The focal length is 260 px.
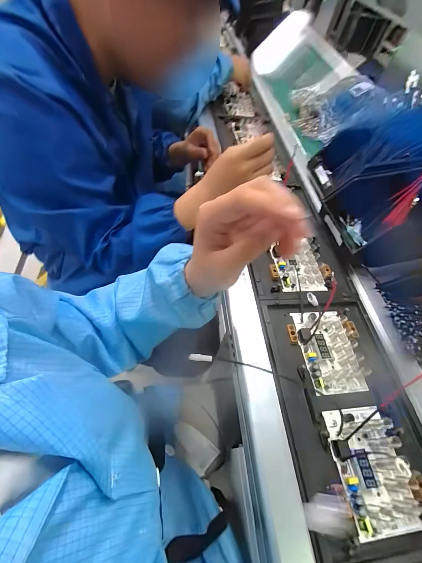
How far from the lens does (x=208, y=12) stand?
2.609 feet

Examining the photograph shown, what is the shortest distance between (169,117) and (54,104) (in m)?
0.481

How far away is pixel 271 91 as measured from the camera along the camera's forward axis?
1.025 meters

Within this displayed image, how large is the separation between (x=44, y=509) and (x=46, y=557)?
0.129 feet

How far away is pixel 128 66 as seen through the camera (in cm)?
57.0

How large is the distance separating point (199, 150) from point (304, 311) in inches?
17.30

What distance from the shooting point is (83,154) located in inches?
17.09

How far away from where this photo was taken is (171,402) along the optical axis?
1.581 ft

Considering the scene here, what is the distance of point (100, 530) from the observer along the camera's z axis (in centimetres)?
17.8

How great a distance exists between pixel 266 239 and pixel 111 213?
38.1 cm

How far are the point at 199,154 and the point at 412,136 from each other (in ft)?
1.580

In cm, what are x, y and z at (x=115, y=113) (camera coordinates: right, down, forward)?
(-18.7, -32.6, 51.6)

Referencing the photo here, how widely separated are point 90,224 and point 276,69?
91.2cm

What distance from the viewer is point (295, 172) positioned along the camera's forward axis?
732mm

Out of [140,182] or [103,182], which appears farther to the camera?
[140,182]

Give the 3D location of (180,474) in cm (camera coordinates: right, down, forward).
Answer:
(-4.7, 30.7, 39.4)

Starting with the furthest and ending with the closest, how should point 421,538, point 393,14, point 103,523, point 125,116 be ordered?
1. point 393,14
2. point 125,116
3. point 421,538
4. point 103,523

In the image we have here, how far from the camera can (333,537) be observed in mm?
279

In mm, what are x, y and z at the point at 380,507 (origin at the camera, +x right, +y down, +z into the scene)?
(205, 274, 295)

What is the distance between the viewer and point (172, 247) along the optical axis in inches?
11.50

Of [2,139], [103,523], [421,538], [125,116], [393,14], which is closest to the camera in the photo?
[103,523]

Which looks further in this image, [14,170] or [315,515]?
[14,170]

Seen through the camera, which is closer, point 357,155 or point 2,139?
point 2,139
